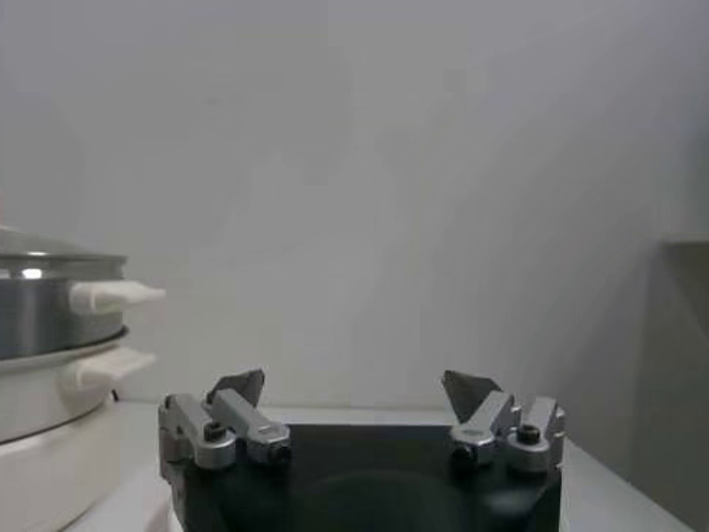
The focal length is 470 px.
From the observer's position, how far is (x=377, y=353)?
73.5 centimetres

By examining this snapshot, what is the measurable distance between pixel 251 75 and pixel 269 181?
0.163m

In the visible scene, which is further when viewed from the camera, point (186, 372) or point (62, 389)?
point (186, 372)

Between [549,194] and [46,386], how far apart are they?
0.704 m

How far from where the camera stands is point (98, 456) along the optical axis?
1.282 ft

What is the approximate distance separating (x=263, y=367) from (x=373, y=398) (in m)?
0.176

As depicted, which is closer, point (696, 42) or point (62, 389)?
point (62, 389)

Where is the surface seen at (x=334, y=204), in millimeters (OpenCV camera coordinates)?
(-32, -94, 725)

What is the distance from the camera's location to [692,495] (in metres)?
0.781

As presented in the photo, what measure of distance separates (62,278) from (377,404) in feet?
1.667

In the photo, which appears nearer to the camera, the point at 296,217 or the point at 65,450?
the point at 65,450

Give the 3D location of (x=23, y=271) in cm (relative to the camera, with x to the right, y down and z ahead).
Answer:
(-23.6, 0.4, 32.5)

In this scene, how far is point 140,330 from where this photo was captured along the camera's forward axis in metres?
0.706

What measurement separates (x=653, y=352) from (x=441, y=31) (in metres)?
0.606

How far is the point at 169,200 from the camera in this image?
2.312 ft

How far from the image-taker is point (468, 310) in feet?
2.445

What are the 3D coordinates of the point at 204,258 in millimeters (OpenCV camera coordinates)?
(-229, -12, 710)

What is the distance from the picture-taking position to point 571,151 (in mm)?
753

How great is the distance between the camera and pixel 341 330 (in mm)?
730

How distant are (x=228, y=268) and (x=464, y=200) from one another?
377mm

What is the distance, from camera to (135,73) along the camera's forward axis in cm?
70.0
